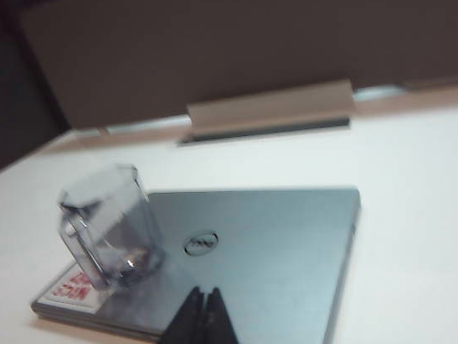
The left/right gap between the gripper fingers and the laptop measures 3.7 centimetres right.
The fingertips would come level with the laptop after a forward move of 22.5 centimetres.
